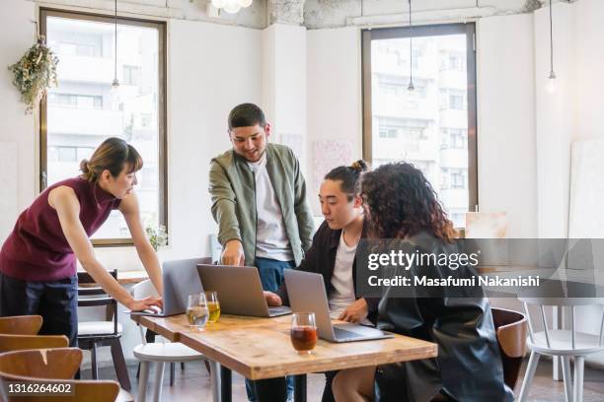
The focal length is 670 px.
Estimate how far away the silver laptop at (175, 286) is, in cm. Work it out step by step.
Edge pixels: (133, 296), (210, 258)
Physical span ≈ 32.3 cm
Span in pixels = √((210 - 133)² + (296 - 258)²) = 86 px
Distance from the camera = focal length · physical span / span in pixels = 670 · 32.3 / 86 = 251.6 cm
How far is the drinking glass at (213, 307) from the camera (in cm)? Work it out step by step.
Edge pixels: (211, 290), (214, 322)
Physical span ≈ 11.2 cm
Span in pixels = √((214 - 211)² + (322 - 290)²) = 32 px
Distance from the camera = focal length · physical span / span in pixels = 670 · 11.2 / 32 = 234.5 cm
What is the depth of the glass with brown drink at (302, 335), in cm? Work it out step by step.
Edge pixels: (304, 312), (304, 352)
Physical span ≈ 10.9 cm
Span in pixels = 352 - 312 = 40 px
Distance from the camera = focal length · physical span / span in pixels = 670 · 10.9 / 40 = 182.6 cm
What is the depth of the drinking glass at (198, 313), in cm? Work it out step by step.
Edge pixels: (194, 294), (201, 329)
Physical span ≈ 11.8 cm
Span in pixels = √((201 - 194)² + (329 - 294)²) = 36 px
Distance from the camera = focal length · physical span / span in pixels = 670 · 11.8 / 36 = 219.6 cm
